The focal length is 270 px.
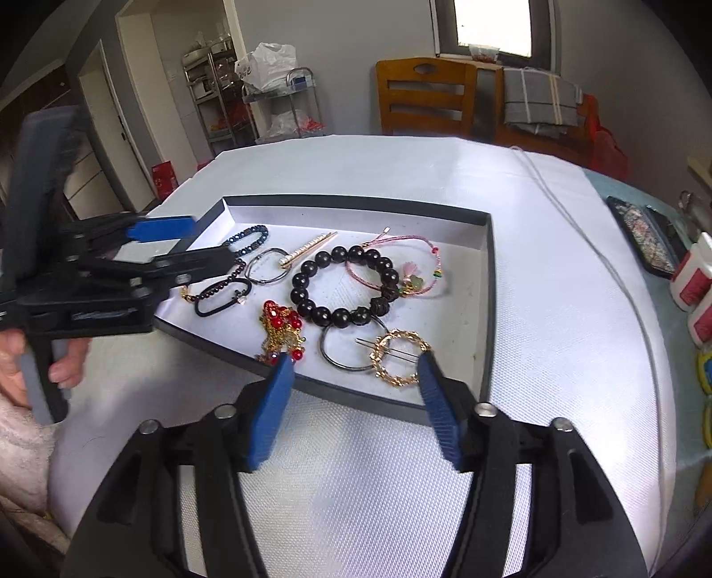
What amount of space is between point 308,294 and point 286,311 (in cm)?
2.7

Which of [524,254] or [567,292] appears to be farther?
[524,254]

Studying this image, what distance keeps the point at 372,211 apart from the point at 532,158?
13.73 inches

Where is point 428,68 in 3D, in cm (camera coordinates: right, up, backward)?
(29.8, 88.0, -78.0)

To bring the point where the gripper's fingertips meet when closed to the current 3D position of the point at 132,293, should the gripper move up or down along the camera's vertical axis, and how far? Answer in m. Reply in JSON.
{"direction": "up", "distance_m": 0.036}

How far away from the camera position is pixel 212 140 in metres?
2.019

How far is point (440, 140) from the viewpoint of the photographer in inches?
16.66

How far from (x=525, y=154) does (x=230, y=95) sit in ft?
7.676

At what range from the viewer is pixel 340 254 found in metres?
0.234

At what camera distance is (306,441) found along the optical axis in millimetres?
150

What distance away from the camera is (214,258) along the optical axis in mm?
140

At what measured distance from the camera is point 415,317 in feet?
0.644

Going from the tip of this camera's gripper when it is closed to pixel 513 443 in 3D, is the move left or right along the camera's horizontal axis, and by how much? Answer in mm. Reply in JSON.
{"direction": "right", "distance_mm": 43}

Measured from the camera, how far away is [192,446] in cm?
6.2

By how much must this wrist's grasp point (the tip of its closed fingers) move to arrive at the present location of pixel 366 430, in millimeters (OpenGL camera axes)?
(7, -47, -22)

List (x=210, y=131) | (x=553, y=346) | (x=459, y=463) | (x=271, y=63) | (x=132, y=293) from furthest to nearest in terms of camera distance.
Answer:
(x=210, y=131)
(x=271, y=63)
(x=553, y=346)
(x=132, y=293)
(x=459, y=463)

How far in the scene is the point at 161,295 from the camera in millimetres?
109

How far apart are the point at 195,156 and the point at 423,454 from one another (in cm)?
270.3

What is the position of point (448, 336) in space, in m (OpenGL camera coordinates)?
(0.067, -0.031, -0.183)

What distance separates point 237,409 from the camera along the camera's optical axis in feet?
0.248

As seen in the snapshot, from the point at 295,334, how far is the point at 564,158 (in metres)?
1.119

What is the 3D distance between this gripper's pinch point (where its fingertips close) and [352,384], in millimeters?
47

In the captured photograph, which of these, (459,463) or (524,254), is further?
(524,254)

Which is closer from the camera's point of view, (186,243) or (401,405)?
(401,405)

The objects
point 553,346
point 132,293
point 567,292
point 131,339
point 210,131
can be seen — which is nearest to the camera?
point 132,293

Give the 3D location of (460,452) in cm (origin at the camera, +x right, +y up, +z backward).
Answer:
(3.0, -4.5, -6.3)

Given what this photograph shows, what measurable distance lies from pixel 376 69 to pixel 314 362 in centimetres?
121.5
